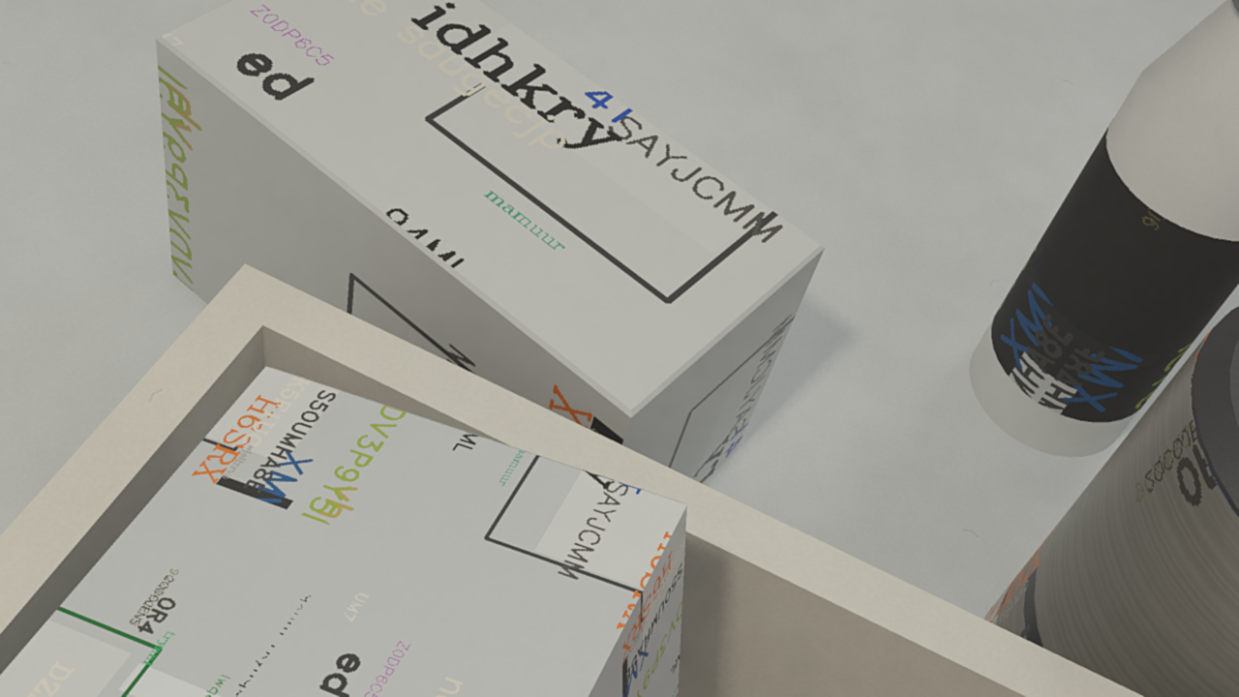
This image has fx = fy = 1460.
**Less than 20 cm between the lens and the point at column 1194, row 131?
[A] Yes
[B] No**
[B]

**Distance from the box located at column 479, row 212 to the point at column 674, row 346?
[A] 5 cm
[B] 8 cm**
[A]

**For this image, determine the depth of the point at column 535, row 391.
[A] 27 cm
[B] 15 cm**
[A]

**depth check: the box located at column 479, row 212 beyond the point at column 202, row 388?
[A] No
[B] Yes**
[B]

